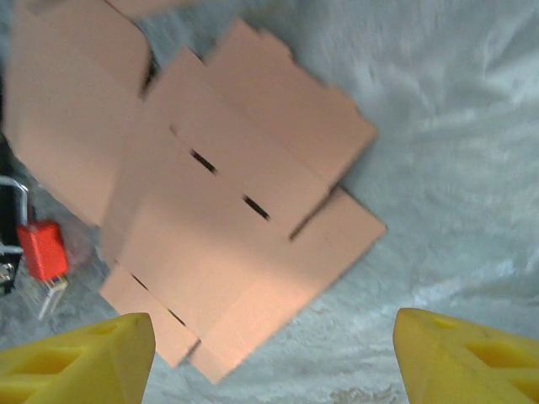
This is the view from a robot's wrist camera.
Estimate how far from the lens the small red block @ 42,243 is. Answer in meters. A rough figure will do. 0.35 m
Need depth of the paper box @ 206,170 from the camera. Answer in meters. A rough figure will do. 0.21 m
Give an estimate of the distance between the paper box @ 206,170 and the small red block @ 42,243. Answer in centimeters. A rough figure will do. 25 cm
